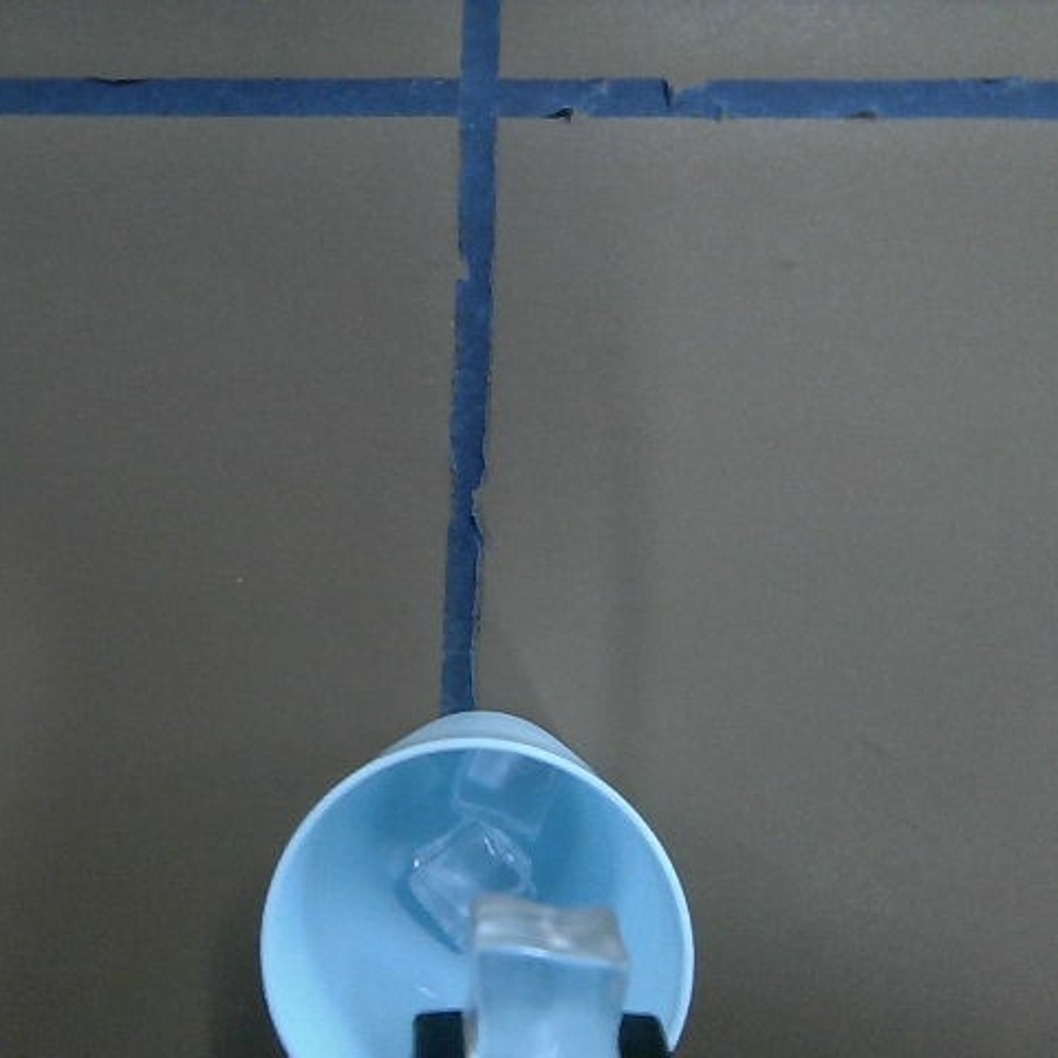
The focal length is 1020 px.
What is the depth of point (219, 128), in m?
0.264
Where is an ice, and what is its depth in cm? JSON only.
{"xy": [552, 964], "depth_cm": 14.7}
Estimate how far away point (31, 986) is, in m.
0.269
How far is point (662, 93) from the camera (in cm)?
25.8
